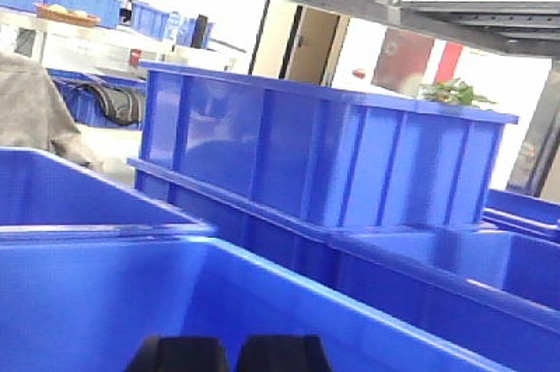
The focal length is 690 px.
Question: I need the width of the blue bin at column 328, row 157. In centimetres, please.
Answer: Something like 15.1 centimetres.

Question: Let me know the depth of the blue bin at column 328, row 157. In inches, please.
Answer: The depth is 30.3 inches.

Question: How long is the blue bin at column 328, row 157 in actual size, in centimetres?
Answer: Somewhere around 49.7 centimetres.

